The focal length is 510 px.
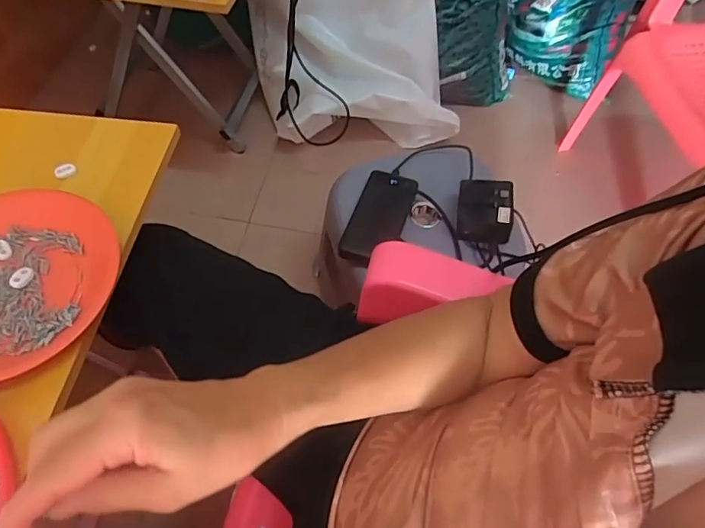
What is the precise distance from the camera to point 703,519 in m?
0.21

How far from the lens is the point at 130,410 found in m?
0.25

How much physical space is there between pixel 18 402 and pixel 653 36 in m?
1.03

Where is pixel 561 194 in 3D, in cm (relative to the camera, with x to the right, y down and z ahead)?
(46.8, -15.8, 118.3)

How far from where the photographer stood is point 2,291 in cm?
43.7

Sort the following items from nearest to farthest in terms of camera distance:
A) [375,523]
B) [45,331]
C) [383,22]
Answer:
[375,523]
[45,331]
[383,22]

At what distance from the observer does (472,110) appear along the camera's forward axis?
4.007 ft

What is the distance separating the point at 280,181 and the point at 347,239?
0.49 meters

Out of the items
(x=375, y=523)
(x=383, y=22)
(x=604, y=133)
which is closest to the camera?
(x=375, y=523)

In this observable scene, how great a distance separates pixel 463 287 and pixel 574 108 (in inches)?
37.08

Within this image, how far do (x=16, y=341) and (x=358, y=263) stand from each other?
1.357ft

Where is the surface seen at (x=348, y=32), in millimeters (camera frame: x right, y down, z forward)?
(-9, -486, 1069)

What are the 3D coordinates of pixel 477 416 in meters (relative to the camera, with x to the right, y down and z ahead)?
(0.083, 0.102, 0.348)

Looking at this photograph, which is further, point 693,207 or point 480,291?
point 480,291

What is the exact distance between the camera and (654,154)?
1.15m

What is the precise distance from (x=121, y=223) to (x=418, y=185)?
16.48 inches

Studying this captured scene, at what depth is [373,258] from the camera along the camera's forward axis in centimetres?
48.3

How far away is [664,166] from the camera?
1137 millimetres

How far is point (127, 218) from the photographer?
54.5cm

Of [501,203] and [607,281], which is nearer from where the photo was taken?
[607,281]

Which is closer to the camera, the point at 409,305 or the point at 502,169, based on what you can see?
the point at 409,305

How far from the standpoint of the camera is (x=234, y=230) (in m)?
1.08

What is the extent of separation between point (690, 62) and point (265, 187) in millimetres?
814
